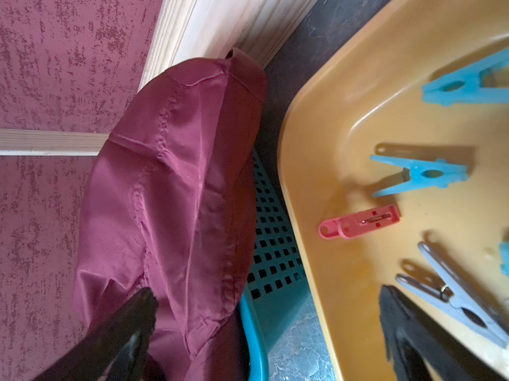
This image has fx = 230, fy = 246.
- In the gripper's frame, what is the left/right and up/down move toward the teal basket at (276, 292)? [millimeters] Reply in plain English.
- The in-plane displacement from the gripper axis to the teal basket at (276, 292) amounts to 8 millimeters right and 70 millimeters down.
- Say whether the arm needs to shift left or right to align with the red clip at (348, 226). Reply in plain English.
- In the photo, the red clip at (348, 226) is found to the right of the gripper.
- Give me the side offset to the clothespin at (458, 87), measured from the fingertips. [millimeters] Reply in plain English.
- The horizontal offset in the image from the tool tip to the clothespin at (458, 87) is 112 millimeters right.
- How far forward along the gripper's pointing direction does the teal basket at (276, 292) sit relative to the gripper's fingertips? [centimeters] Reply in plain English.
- In the pointing direction, the distance still to close between the jaws and the teal basket at (276, 292) is 6 centimeters.
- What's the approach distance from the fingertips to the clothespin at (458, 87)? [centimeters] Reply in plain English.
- The approach depth from the fingertips to the clothespin at (458, 87) is about 8 centimeters.
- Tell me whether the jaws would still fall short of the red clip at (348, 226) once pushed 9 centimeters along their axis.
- no
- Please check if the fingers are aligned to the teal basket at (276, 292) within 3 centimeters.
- no
